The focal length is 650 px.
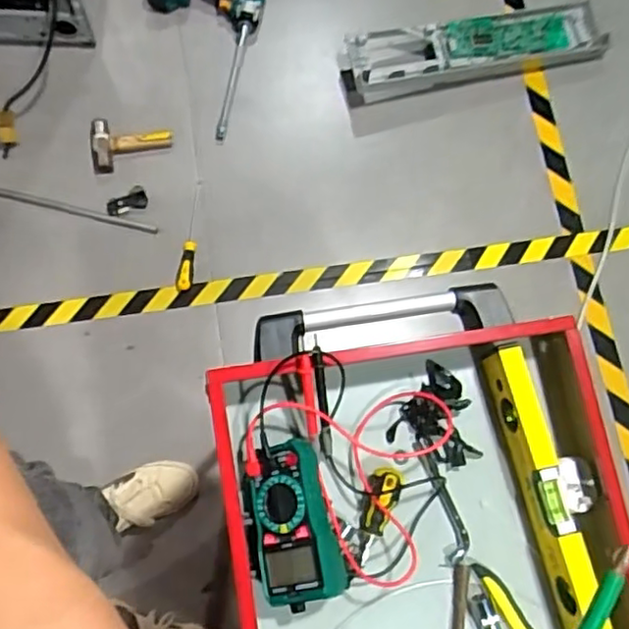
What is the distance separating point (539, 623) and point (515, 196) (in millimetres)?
987

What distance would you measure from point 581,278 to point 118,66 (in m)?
1.096

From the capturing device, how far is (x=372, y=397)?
647mm

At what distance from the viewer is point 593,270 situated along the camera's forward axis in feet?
4.613

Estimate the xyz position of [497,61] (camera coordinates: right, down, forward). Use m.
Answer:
(0.385, -0.537, 1.430)

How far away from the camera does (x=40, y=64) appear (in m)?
1.360

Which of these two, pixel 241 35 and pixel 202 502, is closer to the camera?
pixel 202 502

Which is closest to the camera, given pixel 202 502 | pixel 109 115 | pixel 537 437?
pixel 537 437

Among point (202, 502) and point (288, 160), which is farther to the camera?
point (288, 160)

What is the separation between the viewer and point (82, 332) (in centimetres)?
128.9

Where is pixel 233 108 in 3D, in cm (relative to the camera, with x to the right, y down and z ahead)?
(-17.6, -44.0, 139.7)

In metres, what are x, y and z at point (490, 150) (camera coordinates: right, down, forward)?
(0.372, -0.348, 1.427)

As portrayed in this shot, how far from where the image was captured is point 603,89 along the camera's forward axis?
1.462 metres

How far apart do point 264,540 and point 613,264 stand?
3.674ft

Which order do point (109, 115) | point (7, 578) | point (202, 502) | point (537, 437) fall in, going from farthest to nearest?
1. point (109, 115)
2. point (202, 502)
3. point (537, 437)
4. point (7, 578)

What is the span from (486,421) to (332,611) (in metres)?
0.236

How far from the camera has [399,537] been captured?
0.617m

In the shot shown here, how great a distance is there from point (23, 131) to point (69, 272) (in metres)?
0.316

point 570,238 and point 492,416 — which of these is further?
point 570,238

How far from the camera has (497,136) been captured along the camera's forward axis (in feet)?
4.694

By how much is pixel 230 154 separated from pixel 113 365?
20.06 inches

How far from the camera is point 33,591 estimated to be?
0.229m

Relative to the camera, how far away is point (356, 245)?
53.96 inches
